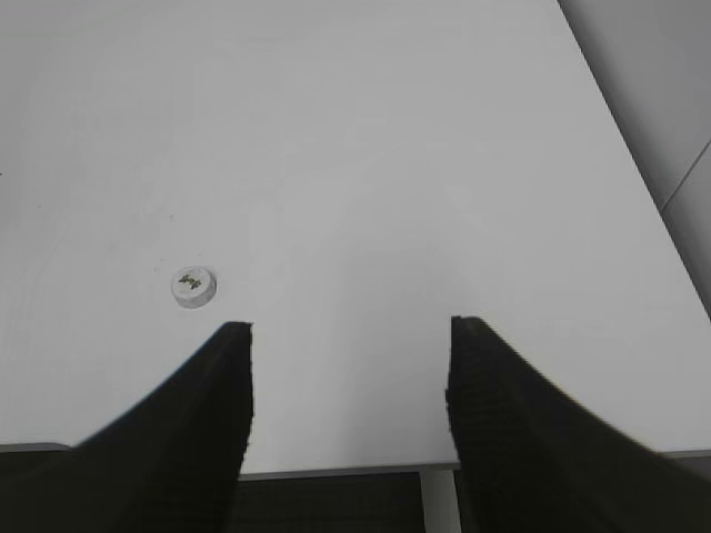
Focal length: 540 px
- Which is the more distant of the point at column 418, row 338 and the point at column 194, row 468?
= point at column 418, row 338
- Find the cap. Give the pixel, then the depth in mm.
= column 196, row 284, 391 mm
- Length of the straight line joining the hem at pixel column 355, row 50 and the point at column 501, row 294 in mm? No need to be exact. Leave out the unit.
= hem not visible
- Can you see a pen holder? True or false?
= false
